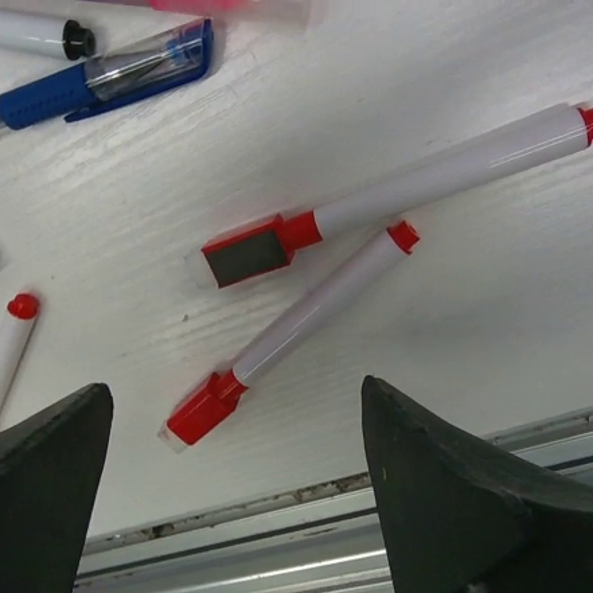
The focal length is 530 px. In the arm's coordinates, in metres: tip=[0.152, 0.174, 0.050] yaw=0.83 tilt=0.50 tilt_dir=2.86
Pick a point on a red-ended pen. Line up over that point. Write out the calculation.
Red-ended pen: at (214, 400)
Where the gripper would land: (258, 350)
Offset right in the picture ≈ -0.014 m
Offset up in the picture ≈ -0.017 m
Picture right, in the arm's axes = (cos(yaw), sin(yaw)) = (cos(0.83), sin(0.83)) = (0.675, 0.738)
Picture up, in the arm's axes = (-sin(yaw), cos(yaw)) = (-0.738, 0.675)
Move = offset right × picture right + offset up × picture up = -0.014 × (0.675, 0.738) + (-0.017) × (-0.738, 0.675) = (0.003, -0.022) m
Goal = tip + move = (0.152, 0.174) + (0.003, -0.022) = (0.155, 0.152) m
Distance to move = √(0.003² + (-0.022)²) = 0.022 m
Lined up to begin with (within 0.02 m)? 0.022 ≥ 0.02, so no
